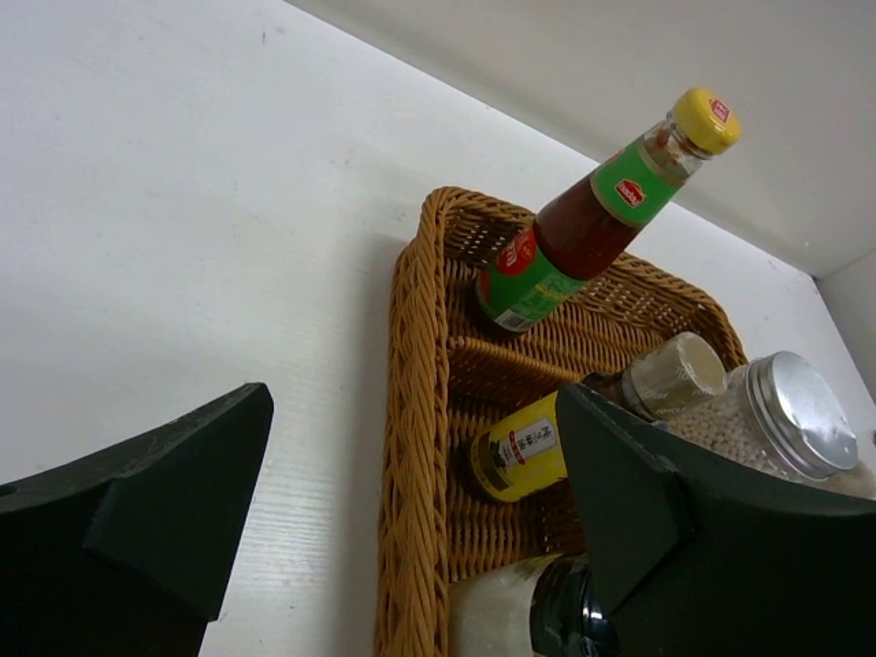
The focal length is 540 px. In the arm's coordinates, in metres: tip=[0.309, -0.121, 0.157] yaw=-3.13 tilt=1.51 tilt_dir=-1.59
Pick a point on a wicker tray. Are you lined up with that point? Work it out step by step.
Wicker tray: pixel (440, 383)
Where the gripper would land if lowered vertically: (267, 526)
Error right in the image: about 0.059 m
Error up in the image: about 0.063 m
Image right, in the arm's axes = (cos(yaw), sin(yaw)) = (cos(-3.13), sin(-3.13)) = (-1.000, -0.012)
Image up, in the arm's axes = (-sin(yaw), cos(yaw)) = (0.012, -1.000)
Move = error right * image right + error up * image up = 0.059 * (-1.000, -0.012) + 0.063 * (0.012, -1.000) = (-0.058, -0.064) m
New position = tip + move = (0.309, -0.121) + (-0.058, -0.064) = (0.251, -0.185) m
Length of the move = sqrt((-0.058)^2 + (-0.064)^2) = 0.086 m
Lined up (within 0.02 m)? 0.086 >= 0.02, so no
